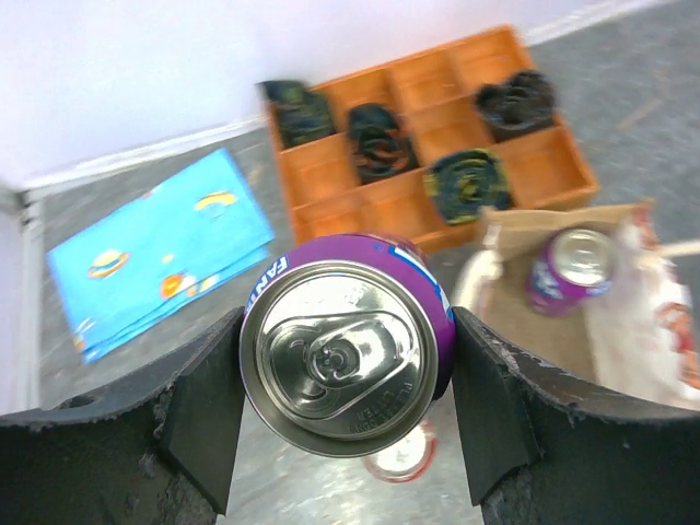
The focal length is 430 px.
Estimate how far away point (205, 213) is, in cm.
57.8
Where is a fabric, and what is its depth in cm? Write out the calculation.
Location: (302, 109)
Endpoints: (290, 80), (310, 140)
Apparent size = √((310 − 290)² + (140 − 80)²) = 63 px
Real size ≈ 8.1 cm
Depth = focal length × real size ÷ apparent size = 430 × 8.1 ÷ 63 = 55.3 cm
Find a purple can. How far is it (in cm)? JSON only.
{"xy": [574, 267], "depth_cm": 37.9}
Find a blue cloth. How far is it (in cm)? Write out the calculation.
Location: (198, 230)
Endpoints: (65, 310), (252, 197)
Apparent size = √((252 − 65)² + (310 − 197)²) = 218 px
Real size ≈ 28.9 cm
Depth = focal length × real size ÷ apparent size = 430 × 28.9 ÷ 218 = 57.0 cm
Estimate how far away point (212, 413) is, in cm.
9.2
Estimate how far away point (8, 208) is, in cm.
66.3
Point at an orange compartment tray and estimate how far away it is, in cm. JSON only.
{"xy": [429, 86], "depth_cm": 59.5}
